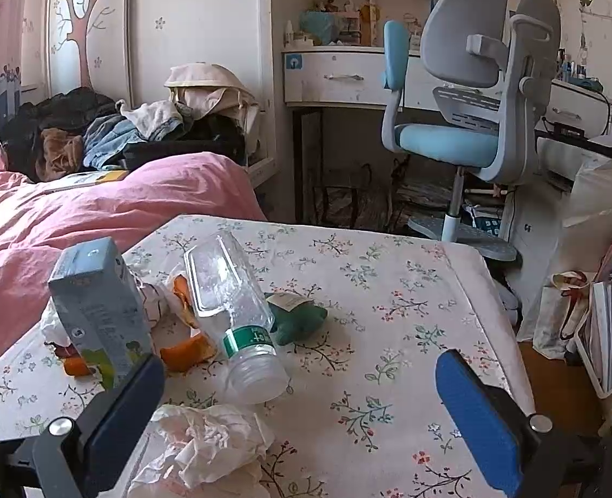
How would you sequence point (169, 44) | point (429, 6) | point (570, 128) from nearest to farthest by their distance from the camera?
point (570, 128) < point (169, 44) < point (429, 6)

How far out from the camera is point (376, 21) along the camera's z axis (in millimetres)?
1267

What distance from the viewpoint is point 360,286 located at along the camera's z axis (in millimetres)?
364

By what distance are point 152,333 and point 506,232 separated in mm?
1188

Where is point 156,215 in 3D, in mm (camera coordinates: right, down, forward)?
(-255, -58, 526)

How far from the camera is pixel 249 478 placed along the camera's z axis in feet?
0.53

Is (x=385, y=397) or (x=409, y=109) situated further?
(x=409, y=109)

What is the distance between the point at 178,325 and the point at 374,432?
0.677 ft

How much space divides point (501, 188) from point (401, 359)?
1.33 m

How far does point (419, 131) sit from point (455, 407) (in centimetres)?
77.5

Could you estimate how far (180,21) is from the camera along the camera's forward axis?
0.98 metres

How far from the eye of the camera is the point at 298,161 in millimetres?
1285

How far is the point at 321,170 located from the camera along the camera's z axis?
1.63 metres

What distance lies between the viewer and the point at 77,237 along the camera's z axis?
0.41 meters

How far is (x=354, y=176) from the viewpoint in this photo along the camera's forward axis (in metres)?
1.53

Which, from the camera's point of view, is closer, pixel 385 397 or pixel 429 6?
pixel 385 397

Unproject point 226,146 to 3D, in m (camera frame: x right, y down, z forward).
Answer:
(-0.224, -0.294, 0.905)

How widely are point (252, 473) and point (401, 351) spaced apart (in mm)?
163

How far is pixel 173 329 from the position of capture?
29.8cm

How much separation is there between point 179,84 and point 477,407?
45.42 inches

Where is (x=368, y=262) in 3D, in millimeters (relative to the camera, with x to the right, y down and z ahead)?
(78, 16, 409)

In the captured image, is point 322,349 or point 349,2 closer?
point 322,349

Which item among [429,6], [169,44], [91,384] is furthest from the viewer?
[429,6]
